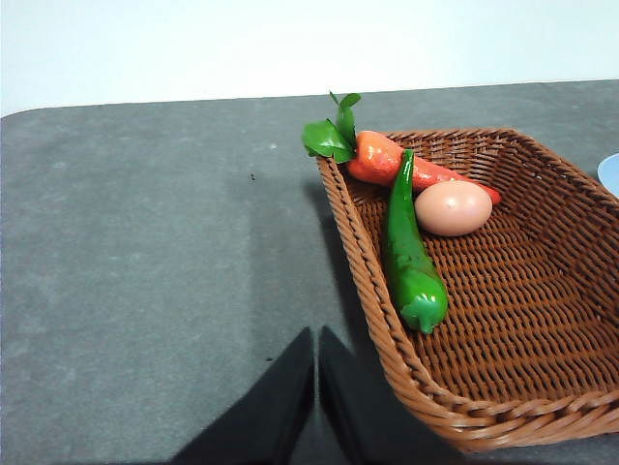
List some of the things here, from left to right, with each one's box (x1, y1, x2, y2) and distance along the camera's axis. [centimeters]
1. brown wicker basket: [317, 129, 619, 451]; 26.1 cm
2. orange carrot: [346, 131, 501, 204]; 36.6 cm
3. green chili pepper: [383, 149, 448, 334]; 25.0 cm
4. brown egg: [415, 180, 492, 236]; 33.6 cm

